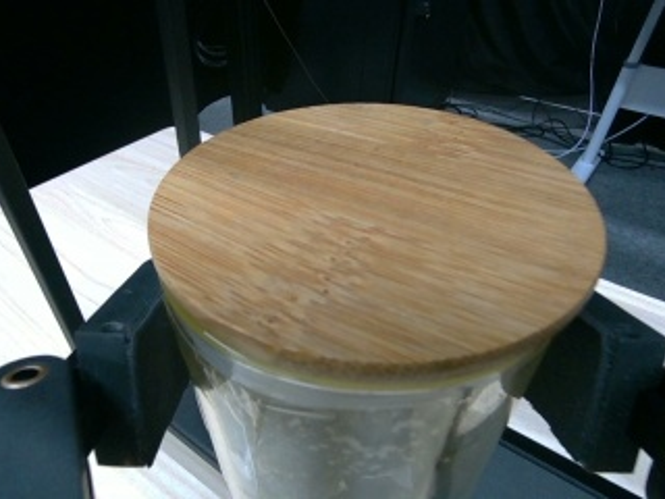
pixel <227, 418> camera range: 0.068 m
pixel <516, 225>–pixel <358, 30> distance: 1.608 m
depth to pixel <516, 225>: 0.065 m
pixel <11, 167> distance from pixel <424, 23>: 1.623 m
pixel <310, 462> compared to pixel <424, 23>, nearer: pixel <310, 462>
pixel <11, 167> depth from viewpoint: 0.168 m
